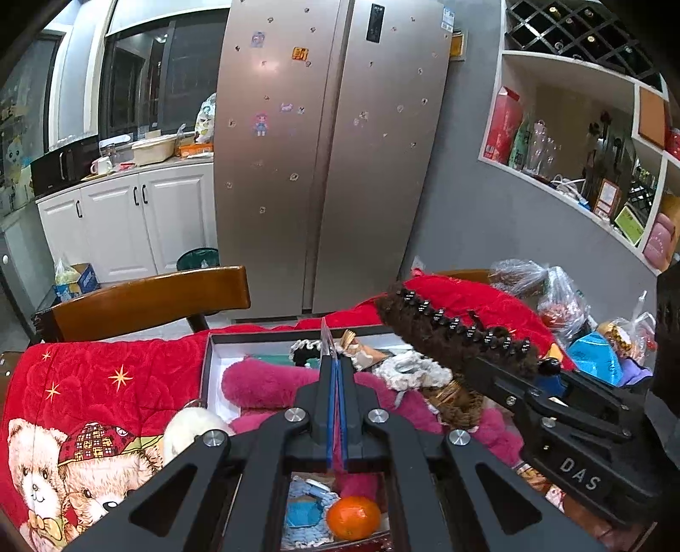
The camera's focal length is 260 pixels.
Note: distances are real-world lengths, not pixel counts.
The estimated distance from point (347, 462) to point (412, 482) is 2 centimeters.
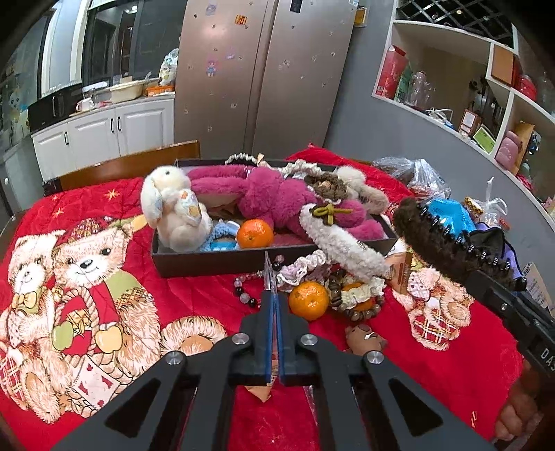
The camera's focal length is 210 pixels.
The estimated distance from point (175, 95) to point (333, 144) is 98 centimeters.
